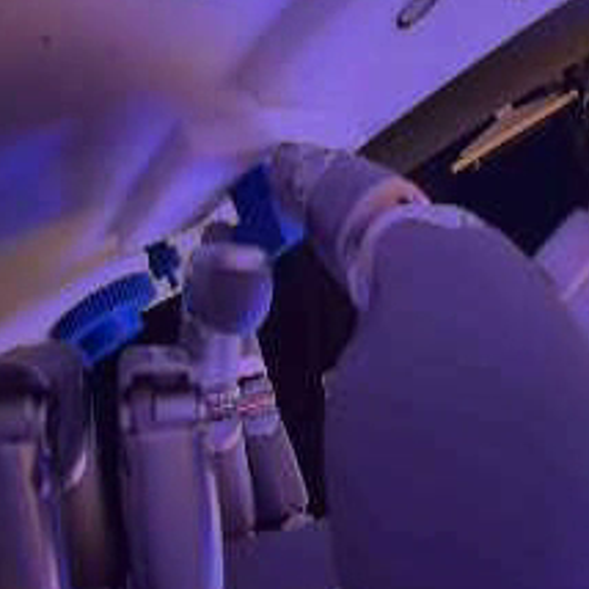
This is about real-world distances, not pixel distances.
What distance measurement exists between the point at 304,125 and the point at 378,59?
3.5cm

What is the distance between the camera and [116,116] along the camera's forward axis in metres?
0.071

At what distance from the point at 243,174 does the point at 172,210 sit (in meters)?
0.028

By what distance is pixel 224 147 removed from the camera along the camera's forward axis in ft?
0.327

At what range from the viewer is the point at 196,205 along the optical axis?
0.125 m

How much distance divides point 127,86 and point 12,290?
0.078 m

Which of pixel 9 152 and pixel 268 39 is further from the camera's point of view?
pixel 268 39

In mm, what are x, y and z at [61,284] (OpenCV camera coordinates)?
(-91, -4, 129)

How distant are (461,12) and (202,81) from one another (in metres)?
0.080

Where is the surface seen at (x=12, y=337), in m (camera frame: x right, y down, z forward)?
(-0.123, 0.014, 0.135)

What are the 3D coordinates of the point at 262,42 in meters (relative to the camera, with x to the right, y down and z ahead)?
(-0.008, -0.046, 0.078)

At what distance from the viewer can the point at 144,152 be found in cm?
9.1

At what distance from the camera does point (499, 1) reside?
3.93 inches

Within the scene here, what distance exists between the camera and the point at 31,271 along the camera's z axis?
0.334 feet

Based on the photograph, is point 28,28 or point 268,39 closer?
point 28,28

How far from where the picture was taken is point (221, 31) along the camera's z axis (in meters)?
0.067

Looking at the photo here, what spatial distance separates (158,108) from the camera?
7.8 centimetres

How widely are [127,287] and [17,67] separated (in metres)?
0.140

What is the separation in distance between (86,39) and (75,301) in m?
0.134

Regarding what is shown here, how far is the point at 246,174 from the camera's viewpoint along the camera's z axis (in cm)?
12.8
